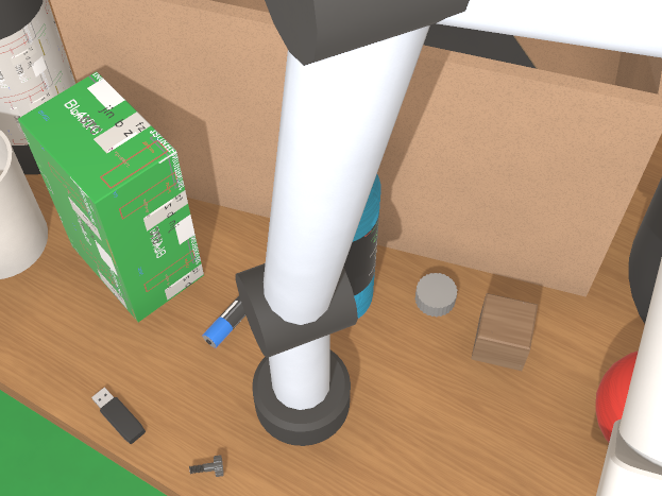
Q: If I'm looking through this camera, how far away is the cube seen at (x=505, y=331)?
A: Roughly 68.6 cm.
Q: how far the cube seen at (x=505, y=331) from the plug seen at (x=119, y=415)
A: Close to 28.2 cm.
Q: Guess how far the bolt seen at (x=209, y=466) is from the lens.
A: Looks like 66.1 cm.
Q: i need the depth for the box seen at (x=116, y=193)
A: That's 60.5 cm.
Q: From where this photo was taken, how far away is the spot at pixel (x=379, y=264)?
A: Maybe 76.0 cm.
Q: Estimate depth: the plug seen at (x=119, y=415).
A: It's roughly 68.4 cm from the lens.
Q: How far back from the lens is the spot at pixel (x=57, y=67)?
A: 74.2 cm from the camera.
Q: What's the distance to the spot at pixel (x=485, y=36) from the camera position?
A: Around 75.9 cm.
